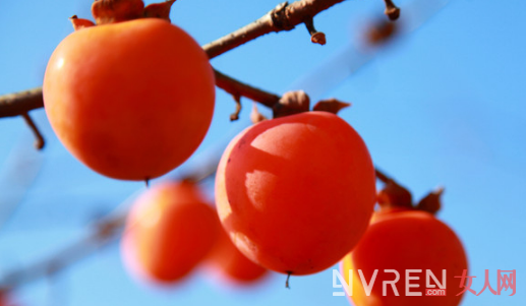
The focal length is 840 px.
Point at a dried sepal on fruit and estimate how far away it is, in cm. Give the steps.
Position in the image: (331, 106)
Endpoints: (312, 108), (350, 105)
Size in the image = √((350 − 312)² + (108 − 105)²) = 38 px
True size ≈ 1.7 cm
Depth = focal length × true size ÷ size in the image = 840 × 1.7 ÷ 38 = 37.6 cm
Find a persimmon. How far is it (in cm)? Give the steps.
Position in the image: (130, 98)
Endpoints: (43, 87), (212, 106)
Size in the image = √((212 − 43)² + (106 − 87)²) = 170 px
True size ≈ 5.7 cm
Depth = focal length × true size ÷ size in the image = 840 × 5.7 ÷ 170 = 28.2 cm
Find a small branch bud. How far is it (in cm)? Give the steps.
Position in the image: (35, 131)
Endpoints: (25, 113), (42, 147)
Size in the image = √((42 − 25)² + (147 − 113)²) = 38 px
True size ≈ 1.6 cm
Depth = focal length × true size ÷ size in the image = 840 × 1.6 ÷ 38 = 35.4 cm
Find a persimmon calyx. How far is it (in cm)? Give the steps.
Position in the image: (395, 197)
Endpoints: (377, 194), (412, 200)
Size in the image = √((412 − 377)² + (200 − 194)²) = 36 px
True size ≈ 1.8 cm
Depth = focal length × true size ÷ size in the image = 840 × 1.8 ÷ 36 = 42.0 cm
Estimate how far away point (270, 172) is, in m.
0.314
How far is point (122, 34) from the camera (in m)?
0.287
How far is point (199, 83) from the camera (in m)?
0.286
